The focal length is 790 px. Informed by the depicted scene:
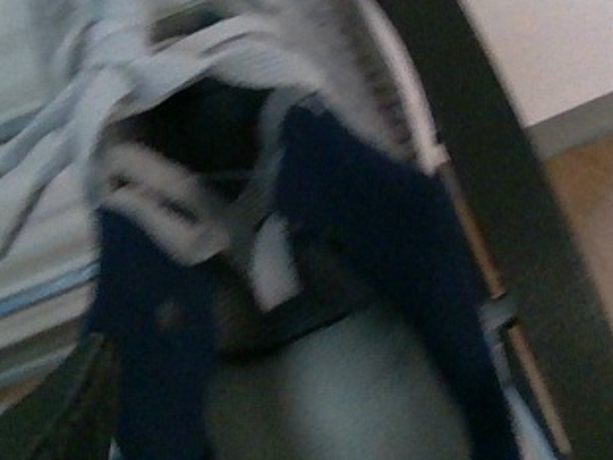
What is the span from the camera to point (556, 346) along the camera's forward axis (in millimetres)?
152

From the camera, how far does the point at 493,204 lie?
15.8cm

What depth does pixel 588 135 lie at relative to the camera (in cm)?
70.7

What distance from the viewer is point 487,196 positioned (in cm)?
15.9

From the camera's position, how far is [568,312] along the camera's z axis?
153 millimetres

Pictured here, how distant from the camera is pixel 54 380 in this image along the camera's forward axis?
87 millimetres

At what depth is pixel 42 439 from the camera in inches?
3.10

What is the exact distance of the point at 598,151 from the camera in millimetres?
733

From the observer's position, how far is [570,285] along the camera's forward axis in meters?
0.153
